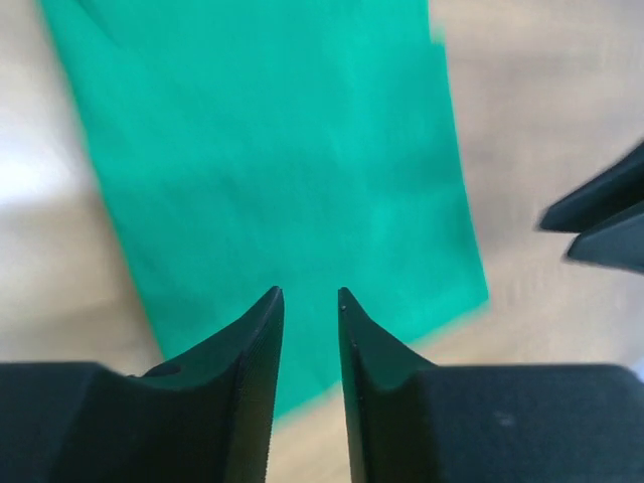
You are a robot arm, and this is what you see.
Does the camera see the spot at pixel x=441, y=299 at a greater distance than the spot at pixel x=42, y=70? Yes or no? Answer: Yes
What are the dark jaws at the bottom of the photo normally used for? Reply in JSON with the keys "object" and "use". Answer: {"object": "gripper jaws", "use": "grasping and holding things"}
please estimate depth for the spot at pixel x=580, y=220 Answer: 19.3 cm
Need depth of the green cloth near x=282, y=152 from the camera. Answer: 21.6 cm
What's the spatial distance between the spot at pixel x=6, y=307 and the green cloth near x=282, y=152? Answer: 14.3 cm
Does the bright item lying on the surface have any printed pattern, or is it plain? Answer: It looks plain, with no printed pattern visible.
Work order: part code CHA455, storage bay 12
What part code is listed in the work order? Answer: CHA455
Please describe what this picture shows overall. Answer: A piece of green material, likely cloth, lies on a pale, beige-looking surface, and the view is blurry. Dark gripper fingers reach in from the bottom edge, and another pair of dark tips comes in from the right.
